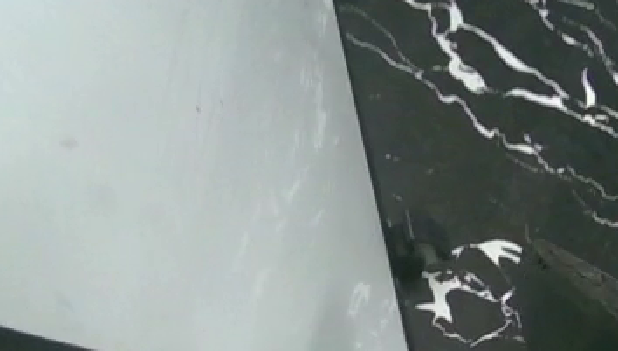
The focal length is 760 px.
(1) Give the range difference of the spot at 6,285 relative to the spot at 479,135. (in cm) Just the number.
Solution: -24.3
